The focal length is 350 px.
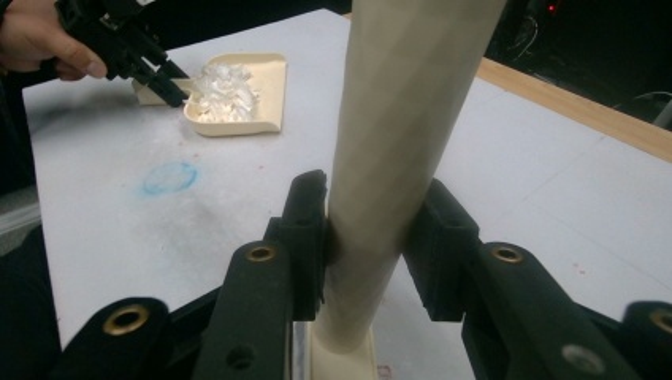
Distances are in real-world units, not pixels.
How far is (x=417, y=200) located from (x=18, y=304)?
0.993ft

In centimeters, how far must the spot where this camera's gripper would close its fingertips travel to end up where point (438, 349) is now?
13.2

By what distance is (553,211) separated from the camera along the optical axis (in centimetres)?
28.9

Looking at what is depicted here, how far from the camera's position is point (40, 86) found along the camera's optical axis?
0.455 meters

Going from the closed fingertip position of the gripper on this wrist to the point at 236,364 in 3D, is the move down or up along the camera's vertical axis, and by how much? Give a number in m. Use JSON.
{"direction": "down", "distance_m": 0.018}

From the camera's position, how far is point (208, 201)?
30.1cm

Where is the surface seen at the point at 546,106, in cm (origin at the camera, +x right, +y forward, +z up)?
(26.8, 43.6, 10.6)

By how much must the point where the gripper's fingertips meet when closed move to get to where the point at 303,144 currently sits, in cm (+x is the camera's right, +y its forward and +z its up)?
(-4.2, 24.5, 5.3)

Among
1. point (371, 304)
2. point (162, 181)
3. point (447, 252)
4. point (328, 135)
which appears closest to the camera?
point (447, 252)

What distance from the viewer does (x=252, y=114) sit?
1.263 ft

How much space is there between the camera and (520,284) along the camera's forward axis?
6.1 centimetres

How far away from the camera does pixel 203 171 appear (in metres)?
0.329

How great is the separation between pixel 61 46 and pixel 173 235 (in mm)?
223

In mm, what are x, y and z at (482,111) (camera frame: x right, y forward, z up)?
(171, 398, 91)

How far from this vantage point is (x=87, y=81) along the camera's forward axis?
0.461 m

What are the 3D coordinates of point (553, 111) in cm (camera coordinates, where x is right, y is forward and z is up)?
(27.3, 42.8, 9.8)

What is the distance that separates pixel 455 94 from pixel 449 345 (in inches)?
7.07

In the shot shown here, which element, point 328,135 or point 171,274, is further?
point 328,135

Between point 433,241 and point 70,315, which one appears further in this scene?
point 70,315

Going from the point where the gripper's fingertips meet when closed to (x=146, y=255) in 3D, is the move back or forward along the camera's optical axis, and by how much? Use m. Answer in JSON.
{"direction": "forward", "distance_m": 0.150}

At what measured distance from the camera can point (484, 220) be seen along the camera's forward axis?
11.12 inches

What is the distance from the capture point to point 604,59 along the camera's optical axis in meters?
1.523

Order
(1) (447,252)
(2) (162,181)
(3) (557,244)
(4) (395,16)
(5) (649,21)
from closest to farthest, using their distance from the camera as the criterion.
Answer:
(4) (395,16)
(1) (447,252)
(3) (557,244)
(2) (162,181)
(5) (649,21)

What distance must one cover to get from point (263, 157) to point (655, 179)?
0.367 m

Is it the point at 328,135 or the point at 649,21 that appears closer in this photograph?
the point at 328,135

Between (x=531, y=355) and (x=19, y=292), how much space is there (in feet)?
1.094

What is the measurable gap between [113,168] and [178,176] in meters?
0.070
